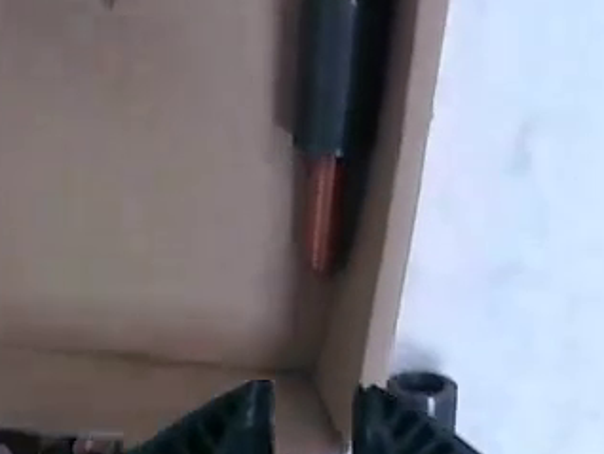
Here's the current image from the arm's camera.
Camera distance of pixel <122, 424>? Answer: around 185 mm
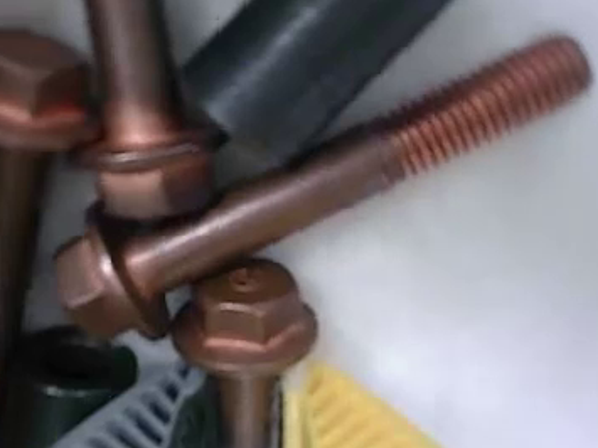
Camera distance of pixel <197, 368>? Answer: around 115 mm
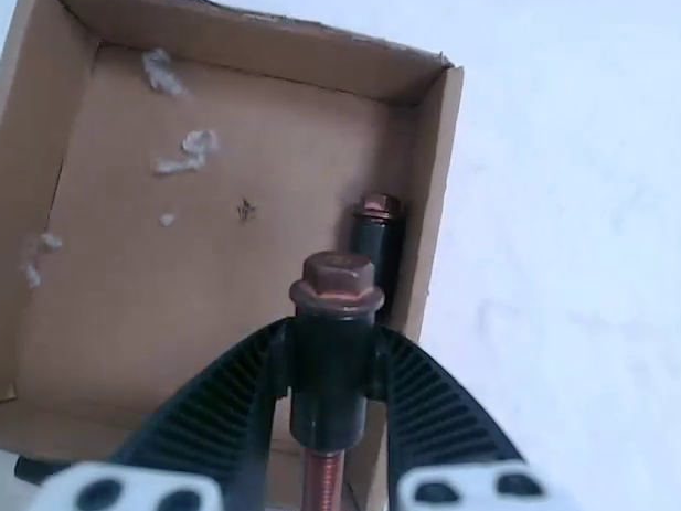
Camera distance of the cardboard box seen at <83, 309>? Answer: around 211 mm
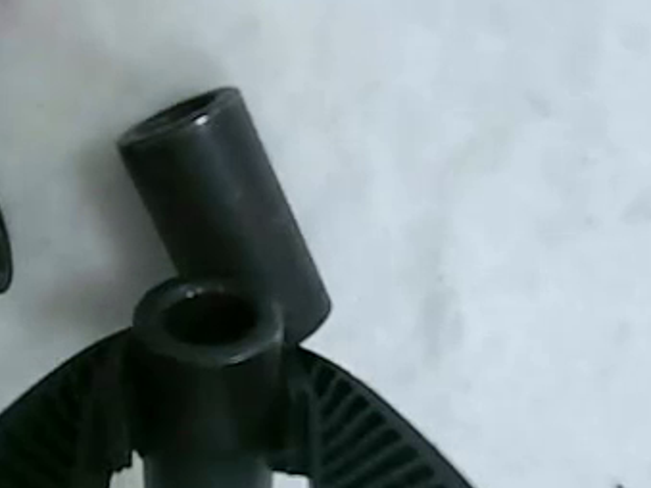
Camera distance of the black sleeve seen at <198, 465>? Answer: around 119 mm
